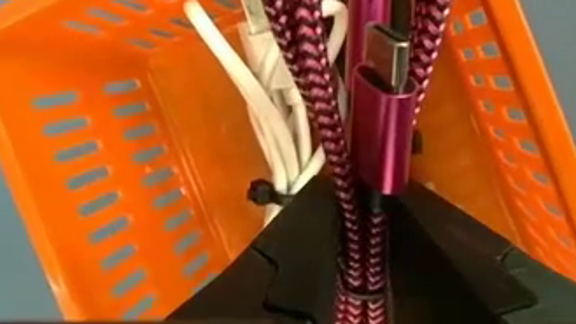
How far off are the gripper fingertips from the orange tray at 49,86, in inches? Around 3.4 in.
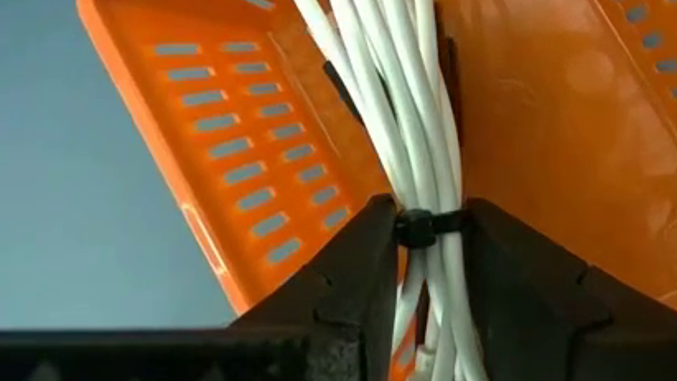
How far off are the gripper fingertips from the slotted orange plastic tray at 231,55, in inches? Around 3.1 in.
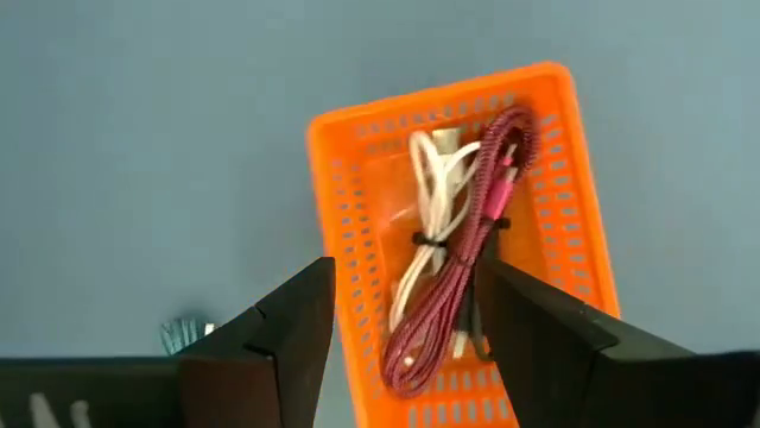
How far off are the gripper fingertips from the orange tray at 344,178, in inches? Around 3.8 in.
